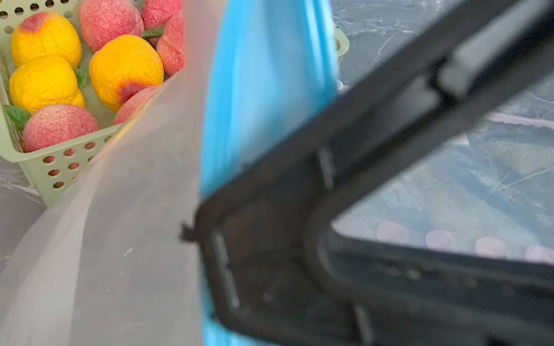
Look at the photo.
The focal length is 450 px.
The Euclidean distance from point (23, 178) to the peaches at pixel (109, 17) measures 163 millimeters.
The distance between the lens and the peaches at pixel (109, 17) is 417 millimeters.
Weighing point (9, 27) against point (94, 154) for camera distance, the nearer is point (94, 154).
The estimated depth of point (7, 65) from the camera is 411 millimeters.
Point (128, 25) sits 428 millimeters from the camera.
